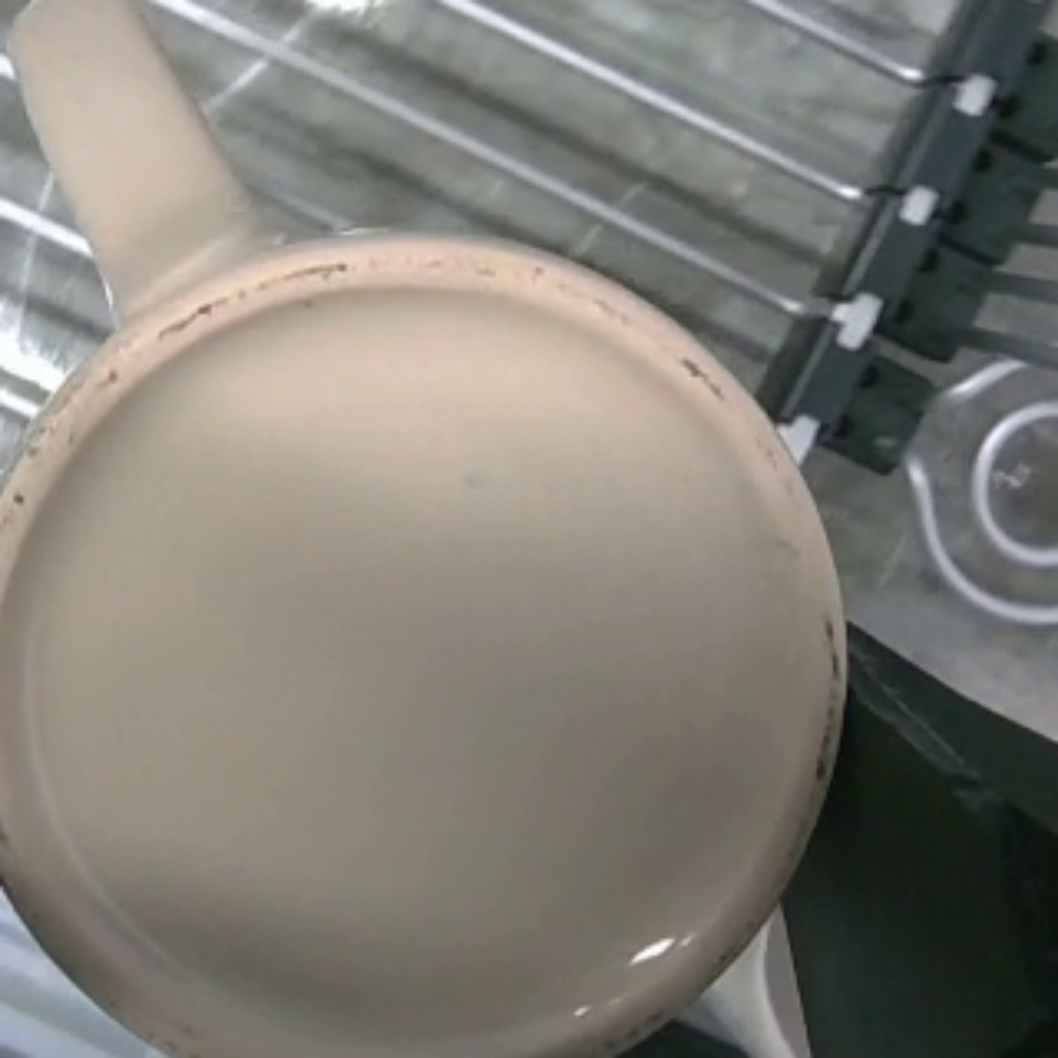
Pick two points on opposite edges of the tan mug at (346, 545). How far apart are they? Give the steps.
Physical size ≈ 6.8 cm
Edge pixels: (80, 983), (526, 251)
Apparent size = √((526 - 80)² + (983 - 251)²) = 857 px
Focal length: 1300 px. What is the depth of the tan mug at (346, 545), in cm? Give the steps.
Depth = focal length · physical size / apparent size = 1300 · 6.8 / 857 = 10.3 cm
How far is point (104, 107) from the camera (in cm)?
14.8
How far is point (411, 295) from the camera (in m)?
0.101
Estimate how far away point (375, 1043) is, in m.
0.106
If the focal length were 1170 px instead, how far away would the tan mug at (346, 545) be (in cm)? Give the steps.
Depth = focal length · physical size / apparent size = 1170 · 6.8 / 857 = 9.3 cm
